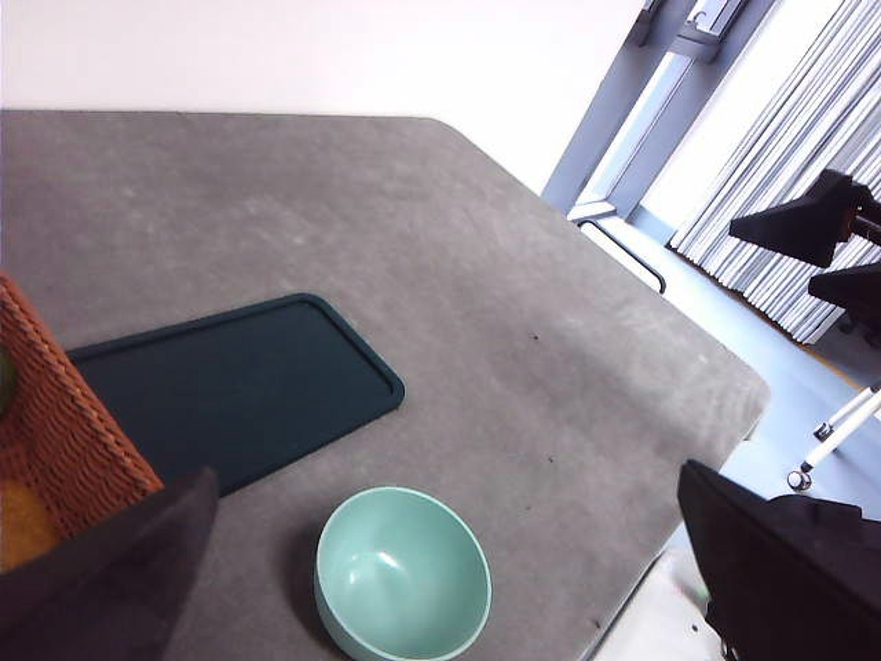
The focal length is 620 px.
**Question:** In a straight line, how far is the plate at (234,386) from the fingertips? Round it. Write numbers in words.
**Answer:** forty-four centimetres

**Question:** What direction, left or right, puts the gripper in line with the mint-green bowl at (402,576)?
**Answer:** left

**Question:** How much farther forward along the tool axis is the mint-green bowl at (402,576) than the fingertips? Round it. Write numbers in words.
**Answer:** twenty-six centimetres

